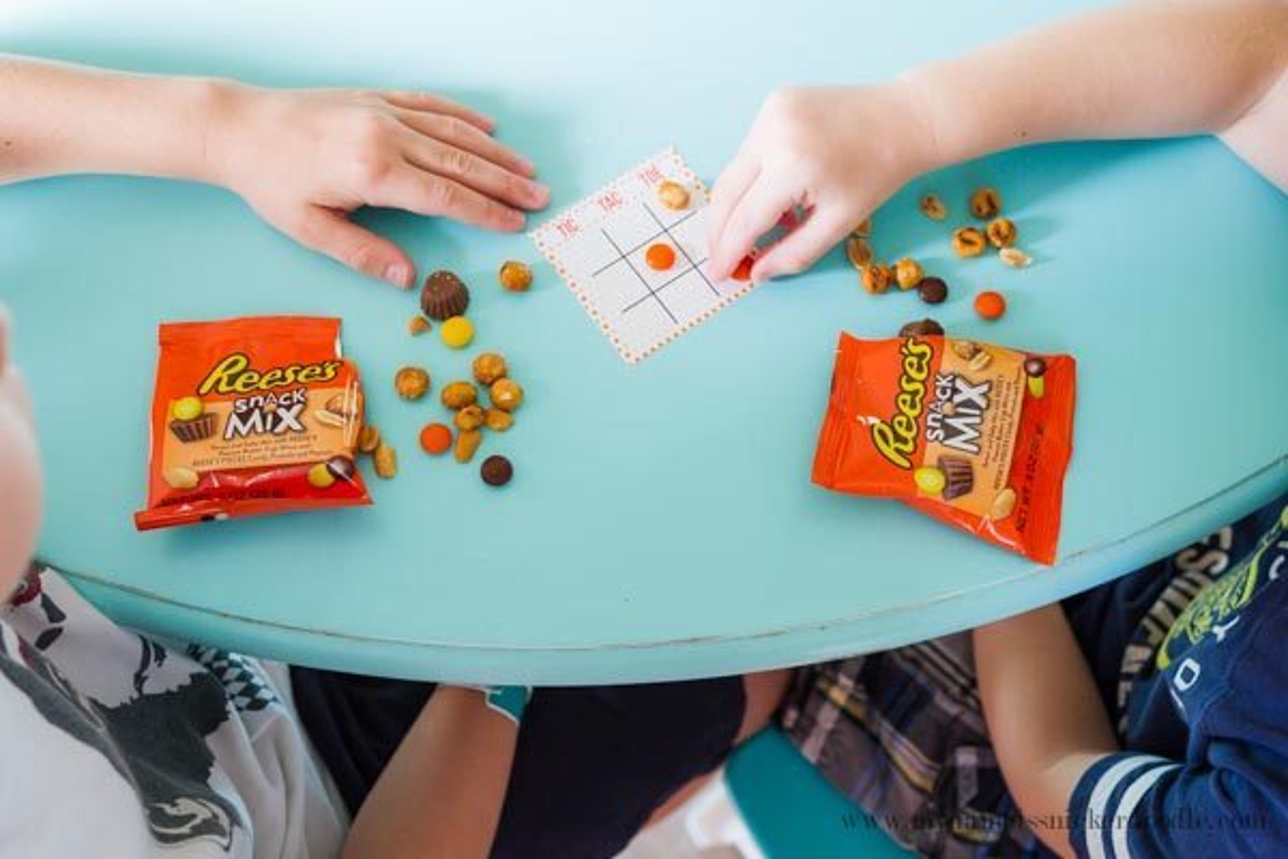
<question>Is the gap between the camera and the red and orange package at (954, 434) smaller than 35 cm?
A: No
B: Yes</question>
<answer>A</answer>
<question>Is the gap between the camera and point (462, 132) smaller than 40 cm?
A: No
B: Yes</question>
<answer>A</answer>
<question>Is the gap between the camera and point (26, 608) smaller than 30 cm?
A: Yes
B: No</question>
<answer>B</answer>
